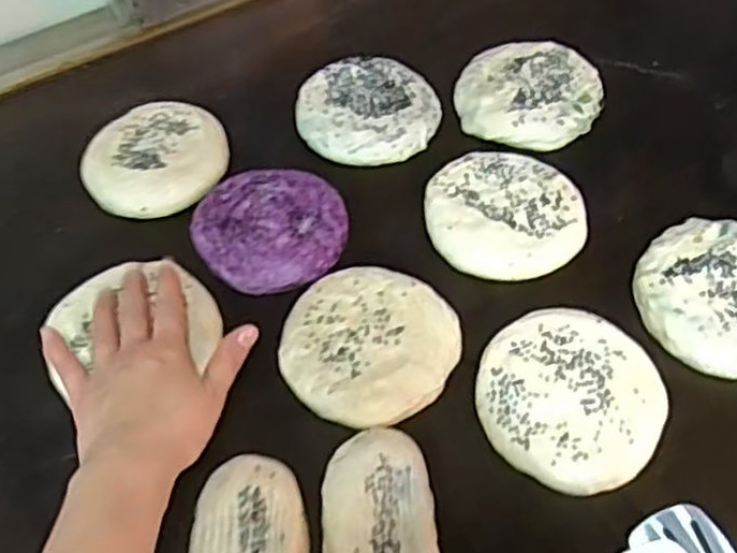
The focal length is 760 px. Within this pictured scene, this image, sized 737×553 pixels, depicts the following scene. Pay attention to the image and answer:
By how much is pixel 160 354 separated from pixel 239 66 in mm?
383

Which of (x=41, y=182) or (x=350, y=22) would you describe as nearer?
(x=41, y=182)

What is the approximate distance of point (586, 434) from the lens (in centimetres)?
48.3

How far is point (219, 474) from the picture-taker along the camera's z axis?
0.48 meters

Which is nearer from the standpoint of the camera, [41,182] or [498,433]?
[498,433]

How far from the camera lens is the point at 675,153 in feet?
2.10

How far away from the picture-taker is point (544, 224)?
1.909ft

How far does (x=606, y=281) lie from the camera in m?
0.57

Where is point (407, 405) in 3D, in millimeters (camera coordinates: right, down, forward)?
(26, 86, 507)

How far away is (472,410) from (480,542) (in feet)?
0.28

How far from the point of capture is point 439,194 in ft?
1.99

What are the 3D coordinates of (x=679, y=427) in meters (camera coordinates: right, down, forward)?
(0.204, 0.099, 0.500)

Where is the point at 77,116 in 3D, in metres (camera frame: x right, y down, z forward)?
(-0.270, -0.149, 0.712)

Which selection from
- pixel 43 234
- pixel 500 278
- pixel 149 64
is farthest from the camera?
pixel 149 64

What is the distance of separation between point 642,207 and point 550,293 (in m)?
0.12

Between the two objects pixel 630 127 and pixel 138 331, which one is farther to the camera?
pixel 630 127

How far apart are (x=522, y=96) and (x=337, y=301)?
0.26 metres

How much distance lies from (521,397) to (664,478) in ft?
0.33

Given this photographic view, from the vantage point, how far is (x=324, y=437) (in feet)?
1.68

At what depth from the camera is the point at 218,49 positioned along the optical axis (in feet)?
2.55

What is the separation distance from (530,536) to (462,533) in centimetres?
4.1

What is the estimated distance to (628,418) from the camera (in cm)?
48.9

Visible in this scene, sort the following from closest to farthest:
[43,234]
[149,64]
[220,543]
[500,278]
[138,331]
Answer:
[220,543] < [138,331] < [500,278] < [43,234] < [149,64]
